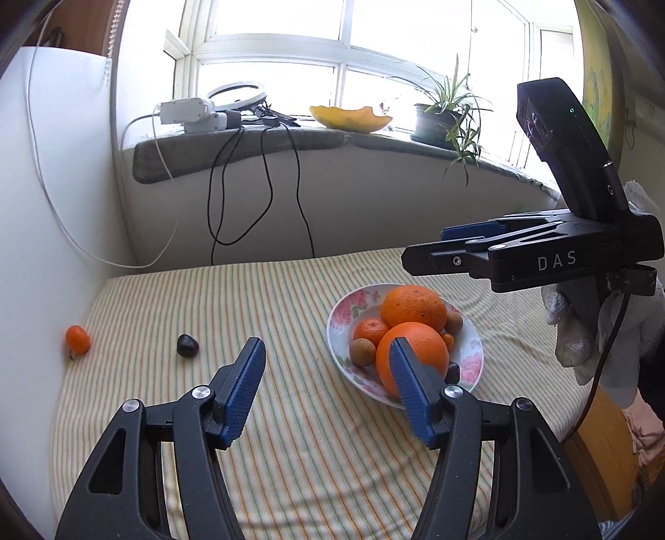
which one closer to camera, point (215, 80) or point (379, 92)?
Answer:
Point (215, 80)
What's the depth of point (233, 417) in this frame, in centimetres?
Answer:
6.9 cm
Where along the depth axis is point (215, 366), counting from the camera, in centimetres?
Answer:
23.8 cm
From this vantage point, how far off is point (329, 253), in centimetres?
Answer:
60.7 cm
How far is point (296, 443) from me, looking through this camera, in centimetres?
Answer:
18.2 cm
How far off is point (382, 206) from whoever took this picture, in centimetres?
Answer:
57.2 cm
